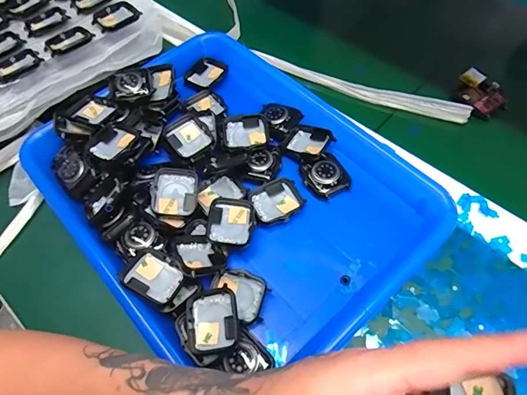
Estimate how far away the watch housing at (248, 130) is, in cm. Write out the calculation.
Edges: (221, 132), (268, 132)
Real size ≈ 4.5 cm
Size in pixels = 268 - 221 = 47 px
Focal length ≈ 390 px
Depth = focal length * real size / size in pixels = 390 * 4.5 / 47 = 37.3 cm
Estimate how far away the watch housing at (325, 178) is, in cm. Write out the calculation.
Edges: (308, 157), (328, 198)
Real size ≈ 4.2 cm
Size in pixels = sqrt((328 - 308)^2 + (198 - 157)^2) = 46 px
Depth = focal length * real size / size in pixels = 390 * 4.2 / 46 = 35.6 cm
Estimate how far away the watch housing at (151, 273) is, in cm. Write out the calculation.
Edges: (129, 262), (174, 297)
Real size ≈ 4.3 cm
Size in pixels = sqrt((174 - 129)^2 + (297 - 262)^2) = 57 px
Depth = focal length * real size / size in pixels = 390 * 4.3 / 57 = 29.4 cm
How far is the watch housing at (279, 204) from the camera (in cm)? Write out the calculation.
Edges: (255, 214), (297, 190)
Real size ≈ 4.3 cm
Size in pixels = sqrt((297 - 255)^2 + (214 - 190)^2) = 48 px
Depth = focal length * real size / size in pixels = 390 * 4.3 / 48 = 34.9 cm
